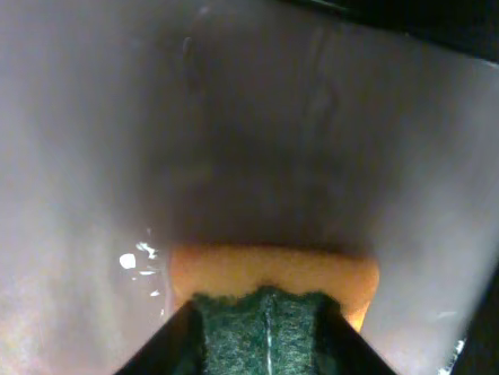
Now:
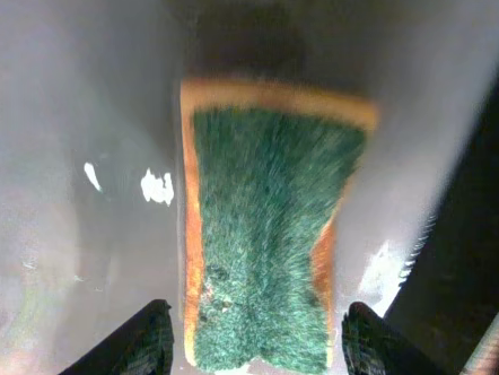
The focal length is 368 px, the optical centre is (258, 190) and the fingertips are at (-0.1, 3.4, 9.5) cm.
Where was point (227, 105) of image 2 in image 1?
[214, 297]
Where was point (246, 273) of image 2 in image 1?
out of view
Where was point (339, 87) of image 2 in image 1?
[335, 249]
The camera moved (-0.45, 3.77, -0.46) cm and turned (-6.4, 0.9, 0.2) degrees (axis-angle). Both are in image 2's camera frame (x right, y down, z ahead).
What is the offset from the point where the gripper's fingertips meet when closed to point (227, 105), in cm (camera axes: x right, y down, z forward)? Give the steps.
Match in image 1: (214, 297)
Lens distortion: small
Without the rotation = (214, 297) rotated by (6.4, -0.9, -0.2) degrees = (210, 254)
Shift in y = 254 - 105 = 149 px
Pixels from centre = 254 - 190 = 64 px
Depth = (focal length × move down - pixels from centre × move ahead) / shift = (368 × 3.77 - 64 × (-0.46)) / 149 = (1387.36 - (-29.44)) / 149 = 1416.8 / 149 = 9.5 cm
Right of the camera = (x - centre x) × depth / focal length = (227 - 258) × 9.5 / 368 = -0.8 cm
Down from the camera = (y - centre y) × depth / focal length = (105 - 190) × 9.5 / 368 = -2.2 cm
From the fingertips = (right, down, depth) - fingertips = (-0.8, -2.2, 9.5) - (-0.1, 3.4, 9.5) = (-0.7, -5.6, 0.0) cm
Between the fingers? no
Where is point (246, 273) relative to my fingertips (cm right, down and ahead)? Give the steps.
Match in image 1: out of view, so can't triangulate
Depth by eye ≈ 11.4 cm
Right of the camera = (x - centre x) × depth / focal length = (246 - 258) × 11.4 / 368 = -0.4 cm
Down from the camera = (y - centre y) × depth / focal length = (273 - 190) × 11.4 / 368 = 2.6 cm
From the fingertips = (right, down, depth) - fingertips = (-0.4, 2.6, 11.4) - (-0.1, 3.4, 9.5) = (-0.3, -0.8, 1.9) cm
Between the fingers? no
